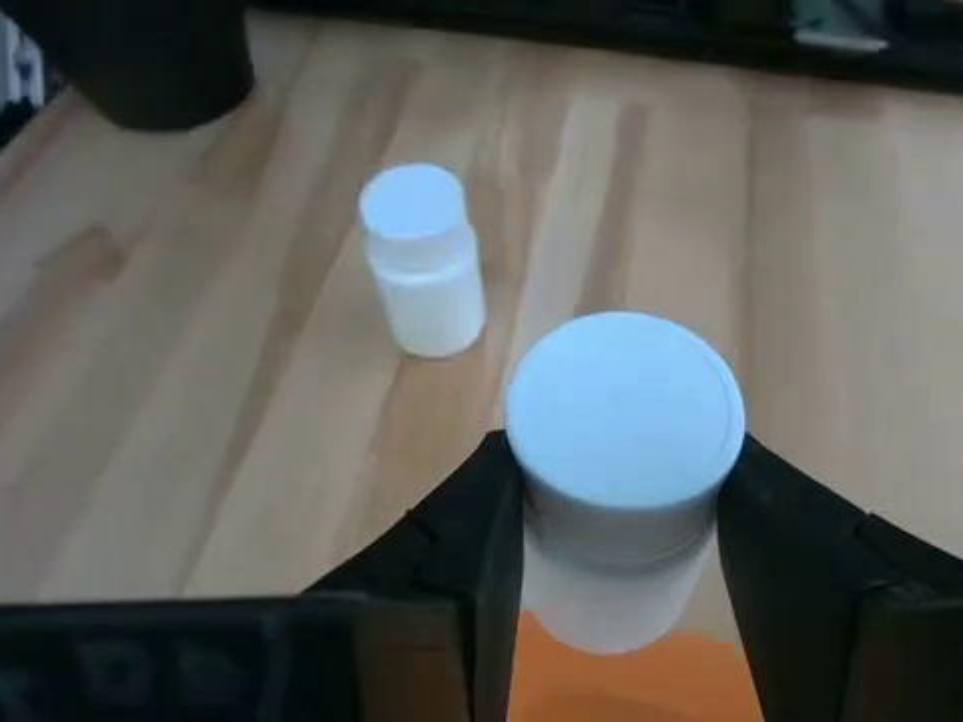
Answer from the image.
- If a waterline drawn on the image rose steadily from its bottom edge, which of the white bottle at (420, 243) or the cap at (624, 402) would it reach first?
A. the white bottle
B. the cap
- B.
- If a box is put right beside the cap at (624, 402) on its right-hand side in the picture, is it horizontally closer to the white bottle at (420, 243) than the cap at (624, 402) is?
A. yes
B. no
- B.
- To bring the cap at (624, 402) horizontally closer to the white bottle at (420, 243), is moving it leftward in the image the wrong way?
A. no
B. yes
- A.
